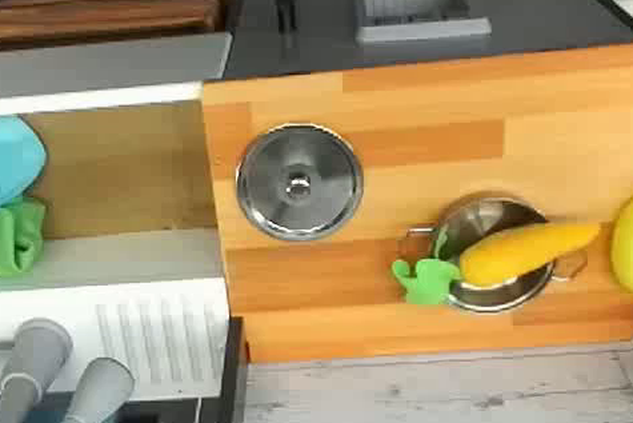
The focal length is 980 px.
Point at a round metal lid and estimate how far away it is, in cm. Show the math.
Pixel: (300, 171)
Endpoints: (236, 182), (361, 182)
Span in the image = 361 - 236 = 125 px
Actual span ≈ 9.7 cm
Distance from the camera = focal length * actual span / span in the image = 980 * 9.7 / 125 = 76.0 cm
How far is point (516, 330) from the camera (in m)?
0.814
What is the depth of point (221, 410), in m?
0.756
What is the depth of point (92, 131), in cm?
83.7
